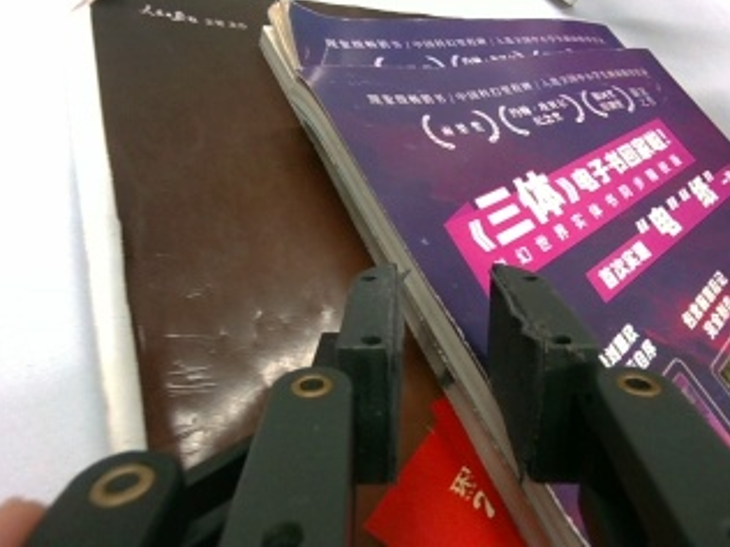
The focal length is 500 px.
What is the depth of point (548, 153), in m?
0.170
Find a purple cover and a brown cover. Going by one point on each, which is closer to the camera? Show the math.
Purple cover: pixel (631, 211), depth ≈ 16.7 cm
Brown cover: pixel (218, 225), depth ≈ 13.0 cm
Depths: 13.0 < 16.7
Closer: brown cover
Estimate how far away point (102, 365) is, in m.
0.105
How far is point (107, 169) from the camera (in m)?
0.127
